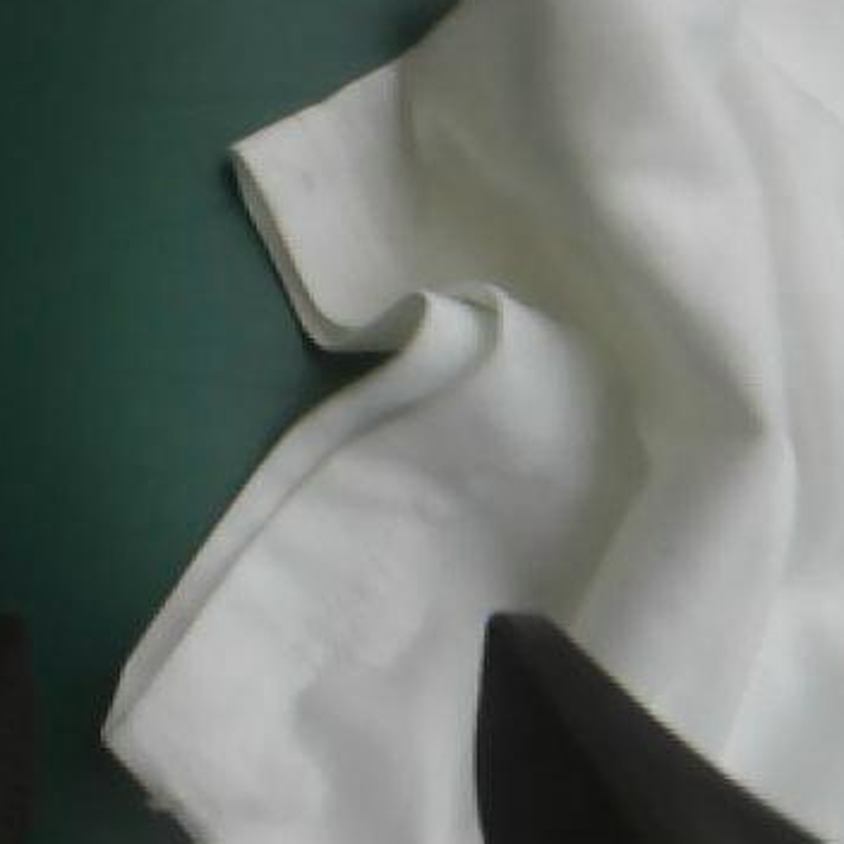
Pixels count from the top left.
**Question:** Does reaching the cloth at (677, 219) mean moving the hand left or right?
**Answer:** Right.

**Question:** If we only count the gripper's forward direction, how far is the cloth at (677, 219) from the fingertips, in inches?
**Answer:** ~3.0 inches.

